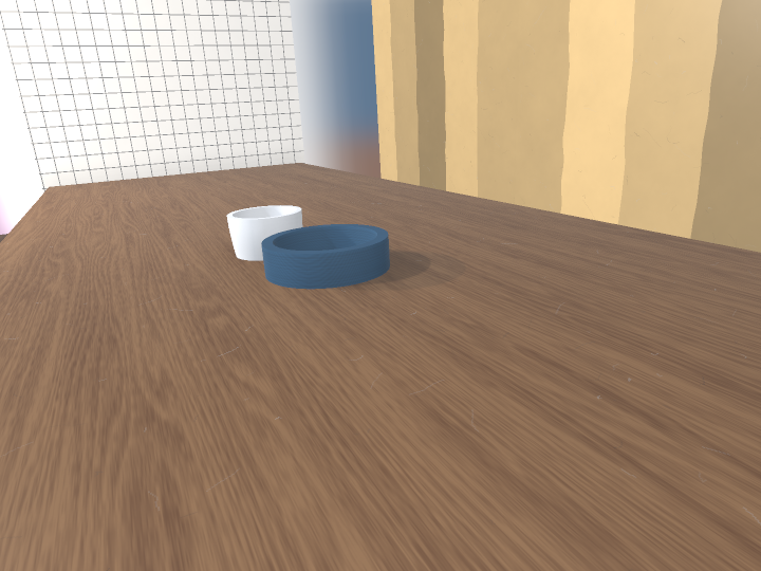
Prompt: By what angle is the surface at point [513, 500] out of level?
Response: 0 deg

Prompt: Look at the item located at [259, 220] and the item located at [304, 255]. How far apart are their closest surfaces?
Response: 0.7 centimetres

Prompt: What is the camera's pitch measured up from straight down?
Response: 72 deg

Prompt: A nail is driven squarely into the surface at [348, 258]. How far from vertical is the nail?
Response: 90 deg

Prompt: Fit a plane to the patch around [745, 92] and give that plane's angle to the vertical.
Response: 0 deg

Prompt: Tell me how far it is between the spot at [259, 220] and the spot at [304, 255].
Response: 8.9 centimetres

